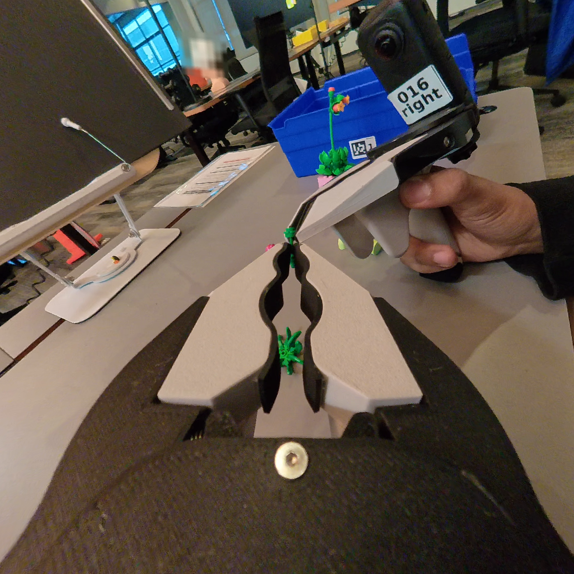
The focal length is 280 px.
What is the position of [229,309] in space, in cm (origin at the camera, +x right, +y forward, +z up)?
(-1.8, 9.2, -0.7)

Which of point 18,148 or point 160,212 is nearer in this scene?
point 18,148

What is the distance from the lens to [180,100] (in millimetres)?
2198

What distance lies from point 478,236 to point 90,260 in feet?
2.233

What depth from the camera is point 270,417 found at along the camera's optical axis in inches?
8.43

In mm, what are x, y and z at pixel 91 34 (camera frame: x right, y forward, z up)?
(-279, 389, 366)

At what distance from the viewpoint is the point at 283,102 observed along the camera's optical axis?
83.00 inches

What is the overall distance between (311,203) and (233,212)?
37.6 centimetres

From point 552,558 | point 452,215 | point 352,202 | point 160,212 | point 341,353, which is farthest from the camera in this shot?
point 160,212

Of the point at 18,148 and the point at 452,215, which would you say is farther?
the point at 18,148

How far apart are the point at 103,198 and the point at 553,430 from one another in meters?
0.516

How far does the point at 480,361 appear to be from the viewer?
184 millimetres

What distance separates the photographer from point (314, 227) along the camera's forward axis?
0.144 metres

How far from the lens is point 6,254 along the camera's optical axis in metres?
0.347

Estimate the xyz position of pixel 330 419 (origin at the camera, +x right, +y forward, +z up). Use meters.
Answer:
(0.032, 0.196, -0.090)

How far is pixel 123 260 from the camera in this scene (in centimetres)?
49.8

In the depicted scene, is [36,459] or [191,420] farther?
[36,459]

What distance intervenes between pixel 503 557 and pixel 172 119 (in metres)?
0.553

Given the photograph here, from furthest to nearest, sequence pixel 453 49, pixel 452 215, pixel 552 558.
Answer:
pixel 453 49, pixel 452 215, pixel 552 558

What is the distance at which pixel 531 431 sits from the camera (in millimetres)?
151

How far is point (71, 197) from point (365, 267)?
1.255 feet

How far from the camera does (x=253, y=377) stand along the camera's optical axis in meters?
0.071

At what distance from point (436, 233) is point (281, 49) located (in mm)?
2489
